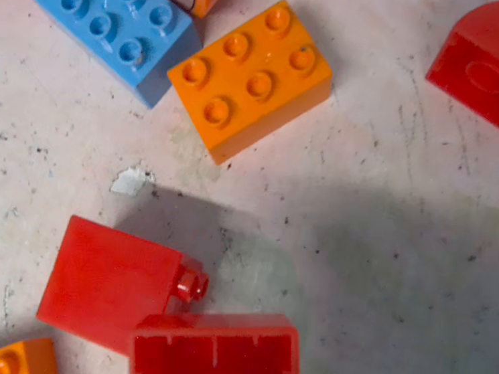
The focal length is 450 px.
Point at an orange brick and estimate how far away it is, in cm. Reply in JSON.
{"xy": [260, 76], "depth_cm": 15.1}
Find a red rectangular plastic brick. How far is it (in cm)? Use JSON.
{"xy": [215, 366], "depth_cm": 8.4}
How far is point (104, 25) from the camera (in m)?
0.168
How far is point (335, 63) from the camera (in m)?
0.171
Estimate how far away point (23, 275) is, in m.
0.176
